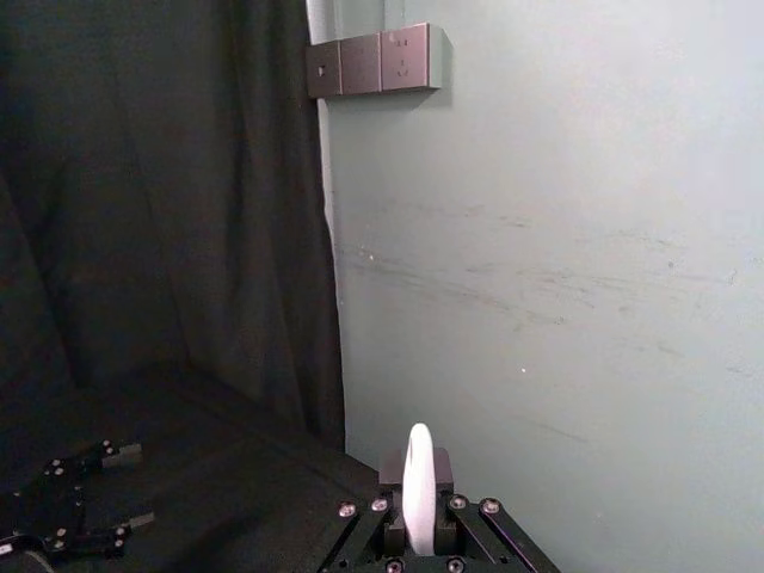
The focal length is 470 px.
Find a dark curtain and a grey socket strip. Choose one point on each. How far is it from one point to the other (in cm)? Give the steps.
Dark curtain: at (156, 215), depth ≈ 82.8 cm
Grey socket strip: at (376, 61), depth ≈ 75.4 cm
Difference in the image plane ≈ 45.6 cm
Depth difference = 82.8 − 75.4 = 7.4 cm
Straight-line distance = √(difference in the image plane² + depth difference²) = √(45.6² + 7.4²) = 46.2 cm
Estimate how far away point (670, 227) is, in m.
0.591
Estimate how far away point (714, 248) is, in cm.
56.9
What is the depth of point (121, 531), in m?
0.390
